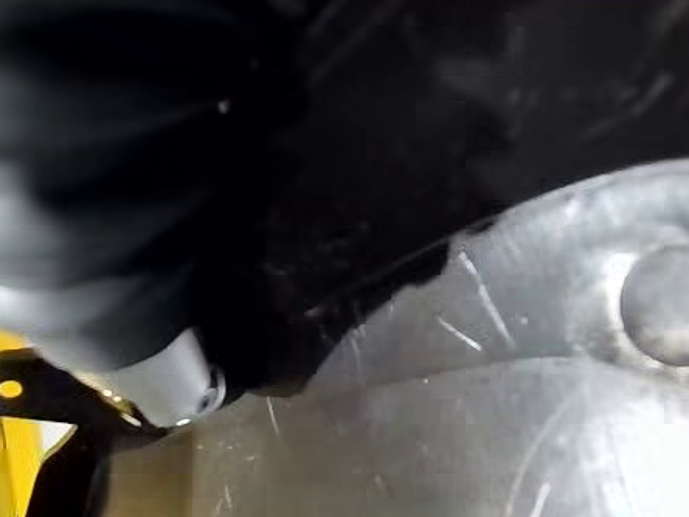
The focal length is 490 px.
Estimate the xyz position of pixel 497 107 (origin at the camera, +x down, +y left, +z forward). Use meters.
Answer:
(-0.022, -0.022, 0.075)

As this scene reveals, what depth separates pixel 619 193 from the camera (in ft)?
0.24

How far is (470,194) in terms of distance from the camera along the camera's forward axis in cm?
8.2

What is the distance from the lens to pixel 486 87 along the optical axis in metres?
0.07

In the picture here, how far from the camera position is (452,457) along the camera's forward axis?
8.0 centimetres

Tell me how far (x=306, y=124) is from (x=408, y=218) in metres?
0.02

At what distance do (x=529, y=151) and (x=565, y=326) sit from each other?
27 millimetres

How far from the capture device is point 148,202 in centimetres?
6.8

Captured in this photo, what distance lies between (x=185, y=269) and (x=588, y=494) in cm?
7.0

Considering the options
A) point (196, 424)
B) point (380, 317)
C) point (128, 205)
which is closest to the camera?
point (128, 205)

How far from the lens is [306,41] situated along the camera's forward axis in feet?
0.26

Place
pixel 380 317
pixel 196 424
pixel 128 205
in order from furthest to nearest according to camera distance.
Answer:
pixel 196 424
pixel 380 317
pixel 128 205

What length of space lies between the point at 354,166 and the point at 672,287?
51 millimetres

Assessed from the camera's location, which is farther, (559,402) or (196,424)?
(196,424)

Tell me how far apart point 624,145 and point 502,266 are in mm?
24

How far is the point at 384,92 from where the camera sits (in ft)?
0.26

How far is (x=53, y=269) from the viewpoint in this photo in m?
0.07

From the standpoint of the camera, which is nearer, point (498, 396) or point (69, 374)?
point (498, 396)

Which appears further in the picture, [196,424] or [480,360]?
[196,424]

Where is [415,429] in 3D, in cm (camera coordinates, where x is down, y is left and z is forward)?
(3.1, -1.3, 8.5)

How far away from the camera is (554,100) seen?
0.236 ft

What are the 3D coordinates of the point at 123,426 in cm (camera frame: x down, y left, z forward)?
(4.5, 6.0, 12.7)
